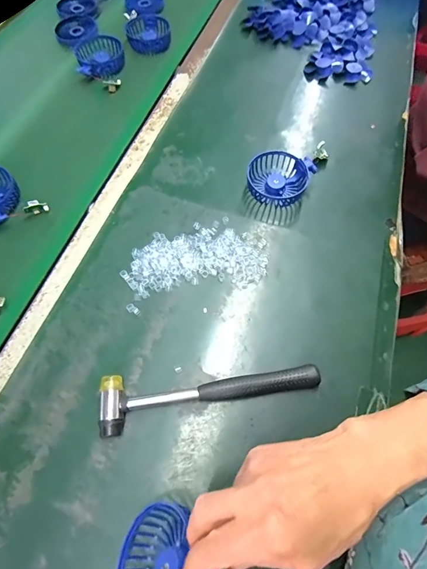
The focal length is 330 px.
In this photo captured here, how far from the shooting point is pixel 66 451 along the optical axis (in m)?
0.353

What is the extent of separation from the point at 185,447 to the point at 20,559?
170 mm

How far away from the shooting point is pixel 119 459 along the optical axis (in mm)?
347

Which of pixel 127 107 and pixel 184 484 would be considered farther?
pixel 127 107

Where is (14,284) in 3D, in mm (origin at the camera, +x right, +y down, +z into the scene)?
(-260, 0, 442)

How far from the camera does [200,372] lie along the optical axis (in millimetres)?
381

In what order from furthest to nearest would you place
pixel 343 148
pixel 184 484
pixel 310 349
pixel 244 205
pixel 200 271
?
pixel 343 148 > pixel 244 205 > pixel 200 271 > pixel 310 349 > pixel 184 484

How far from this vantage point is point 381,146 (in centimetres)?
53.5

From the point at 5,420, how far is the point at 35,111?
0.490 m

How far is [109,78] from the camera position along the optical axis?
600mm

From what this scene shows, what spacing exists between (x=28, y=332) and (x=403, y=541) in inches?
16.46

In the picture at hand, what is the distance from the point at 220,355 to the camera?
391 millimetres

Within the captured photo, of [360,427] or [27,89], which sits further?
[27,89]

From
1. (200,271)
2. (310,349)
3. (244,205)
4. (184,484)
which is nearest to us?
(184,484)

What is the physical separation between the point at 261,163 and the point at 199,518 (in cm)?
43.7

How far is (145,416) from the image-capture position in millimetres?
368

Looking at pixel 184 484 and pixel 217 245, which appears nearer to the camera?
pixel 184 484

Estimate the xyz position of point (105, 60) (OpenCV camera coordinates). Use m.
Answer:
(-0.198, -0.413, 0.602)

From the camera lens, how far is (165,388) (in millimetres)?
374

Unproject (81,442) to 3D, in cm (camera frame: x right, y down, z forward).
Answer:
(-13.8, 16.5, 35.5)

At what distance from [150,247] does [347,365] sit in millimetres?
289

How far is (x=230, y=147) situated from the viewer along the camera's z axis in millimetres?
537

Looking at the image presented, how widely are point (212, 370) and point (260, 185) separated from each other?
0.275 m
